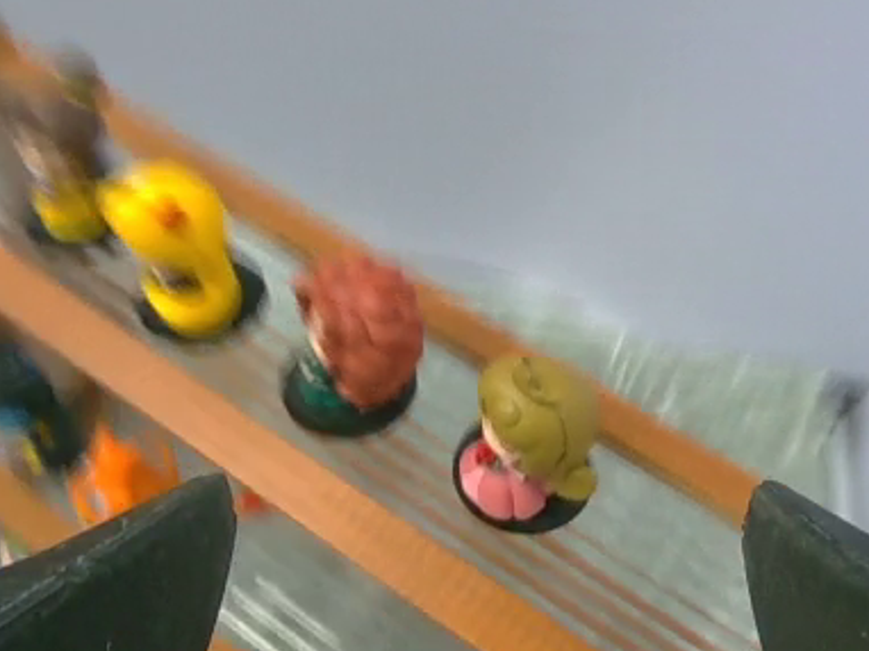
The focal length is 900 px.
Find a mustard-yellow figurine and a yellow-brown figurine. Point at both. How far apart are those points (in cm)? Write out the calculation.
Mustard-yellow figurine: at (164, 212), depth ≈ 27.4 cm
Yellow-brown figurine: at (524, 474), depth ≈ 27.5 cm
Gap in the image plane ≈ 13.7 cm
Depth gap = 27.5 − 27.4 = 0.1 cm
Total distance = √(gap in the image plane² + depth gap²) = √(13.7² + 0.1²) = 13.7 cm
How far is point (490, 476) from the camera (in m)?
0.282
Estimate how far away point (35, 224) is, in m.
0.340
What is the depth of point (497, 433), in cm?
25.6
